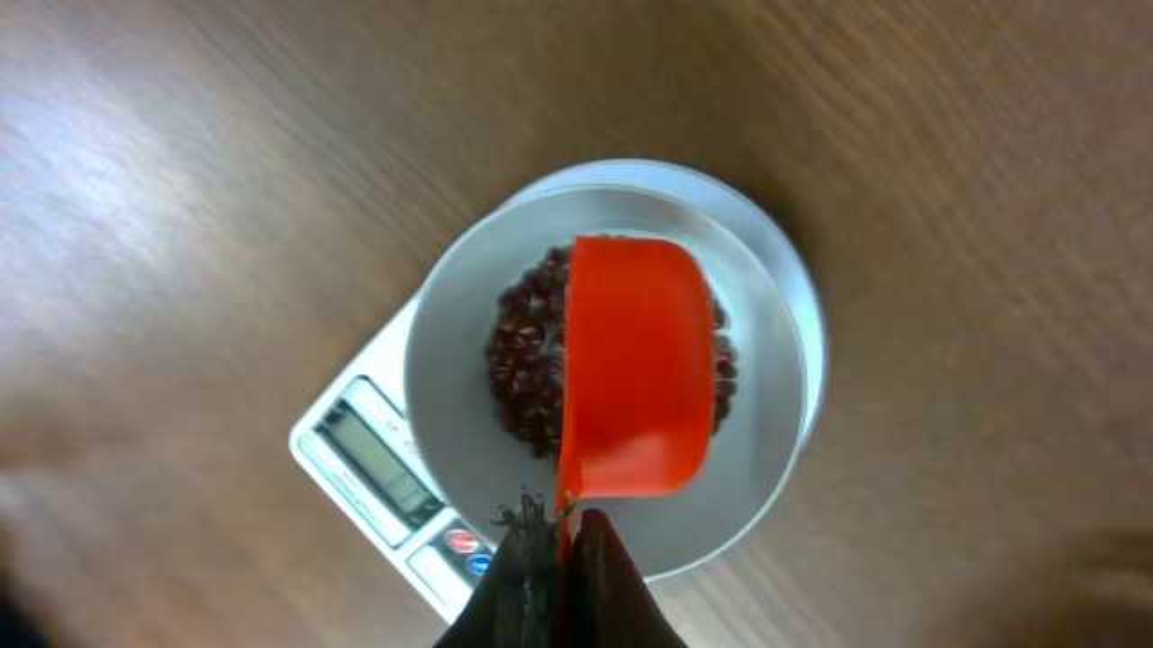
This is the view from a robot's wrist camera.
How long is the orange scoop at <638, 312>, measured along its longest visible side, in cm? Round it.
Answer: ~5 centimetres
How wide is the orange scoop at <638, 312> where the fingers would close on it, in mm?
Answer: ~31 millimetres
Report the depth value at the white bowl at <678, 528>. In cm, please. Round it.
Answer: ~19 centimetres
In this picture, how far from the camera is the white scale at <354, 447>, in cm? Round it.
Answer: ~26 centimetres
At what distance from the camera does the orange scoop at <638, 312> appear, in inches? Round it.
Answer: ~5 inches
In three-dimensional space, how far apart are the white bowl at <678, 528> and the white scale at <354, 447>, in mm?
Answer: ~152 millimetres
